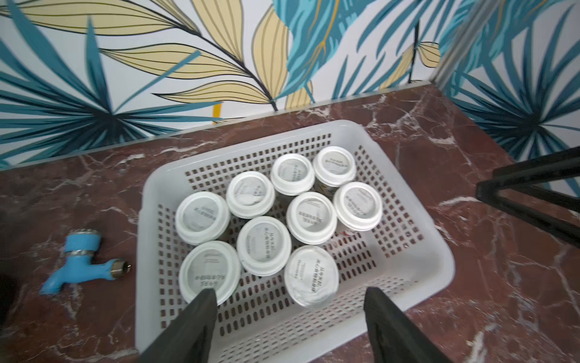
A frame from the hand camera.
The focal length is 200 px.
(1) How far apart are the fingertips and the yogurt cup at (264, 242) (centimetres)? Just the number.
Solution: 18.4
(2) How far across, left or right, is the small blue fitting at (77, 271) from the jaws (centimetres)? Just the number. Use signs: + is right.
Solution: -30.9
(3) Along the direction of approach, how far does the basket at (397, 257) lie ahead of the tips (centimetres)? Just the number.
Solution: 16.0
(4) How far ahead of the fingertips, along the approach axis, is the small blue fitting at (77, 271) (centimetres)? Just the number.
Solution: 14.5
